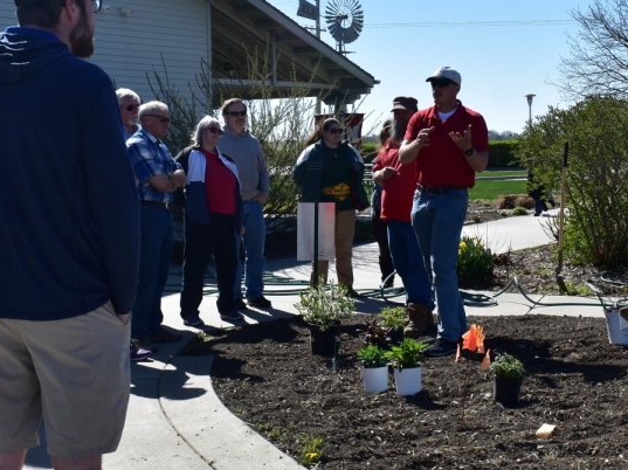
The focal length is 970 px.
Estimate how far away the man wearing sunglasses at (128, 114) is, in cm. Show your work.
Opposite edges: (118, 88), (128, 138)
Actual size ≈ 38.7 cm
Apparent size = sqrt((128 - 118)^2 + (138 - 88)^2) = 51 px
Distance = focal length * actual size / apparent size = 970 * 38.7 / 51 = 736.1 cm
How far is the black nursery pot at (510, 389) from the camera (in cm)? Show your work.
Opposite edges: (507, 377), (507, 406)
Actual size ≈ 16.7 cm
Apparent size = 406 - 377 = 29 px
Distance = focal length * actual size / apparent size = 970 * 16.7 / 29 = 558.6 cm
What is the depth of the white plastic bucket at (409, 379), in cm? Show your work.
Opposite edges: (407, 367), (407, 396)
Actual size ≈ 17.1 cm
Apparent size = 396 - 367 = 29 px
Distance = focal length * actual size / apparent size = 970 * 17.1 / 29 = 572.0 cm
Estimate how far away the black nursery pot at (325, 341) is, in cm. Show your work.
Opposite edges: (330, 326), (330, 357)
Actual size ≈ 22.3 cm
Apparent size = 357 - 326 = 31 px
Distance = focal length * actual size / apparent size = 970 * 22.3 / 31 = 697.8 cm
